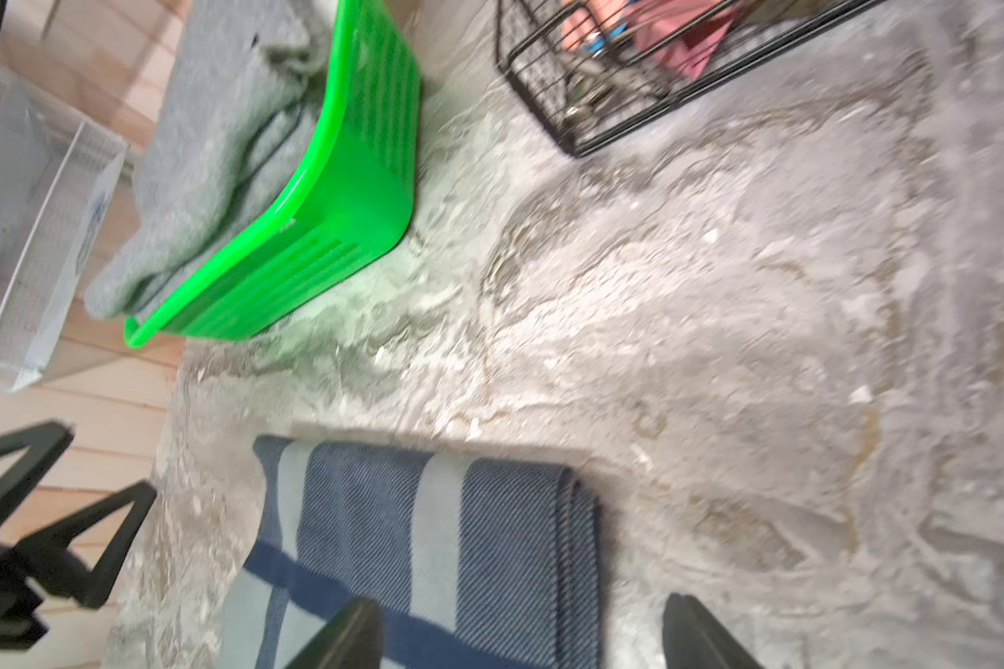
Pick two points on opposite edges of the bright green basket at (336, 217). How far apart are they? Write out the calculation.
Actual size ≈ 32.9 cm
Opposite edges: (224, 339), (412, 55)
Size in pixels = √((412 - 224)² + (339 - 55)²) = 341 px
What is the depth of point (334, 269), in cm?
36.7
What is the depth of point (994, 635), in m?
0.12
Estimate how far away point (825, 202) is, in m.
0.17
